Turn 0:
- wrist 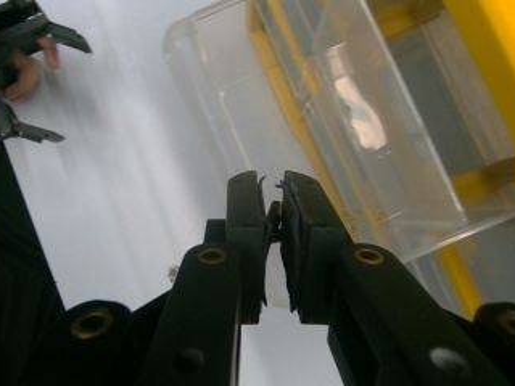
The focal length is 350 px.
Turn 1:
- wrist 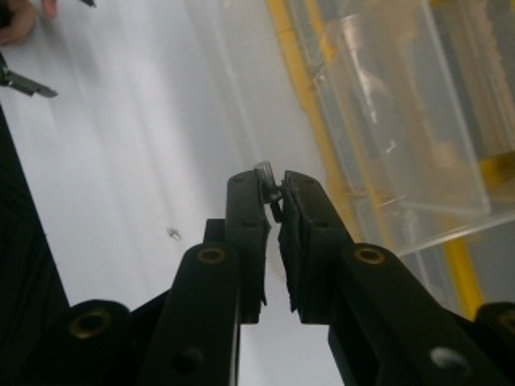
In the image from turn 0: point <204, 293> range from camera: 6.1 cm
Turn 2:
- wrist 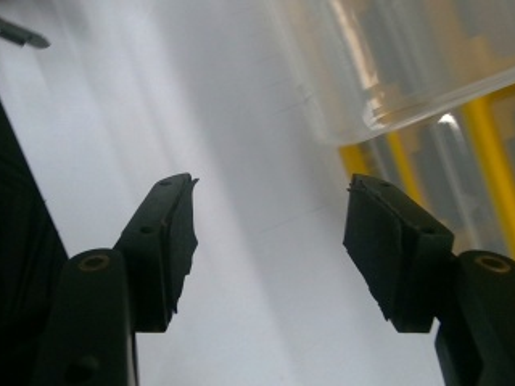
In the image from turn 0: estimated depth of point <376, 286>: 6.4 cm
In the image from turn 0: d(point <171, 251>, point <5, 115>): 22.0 cm
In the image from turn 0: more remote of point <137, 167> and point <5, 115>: point <137, 167>
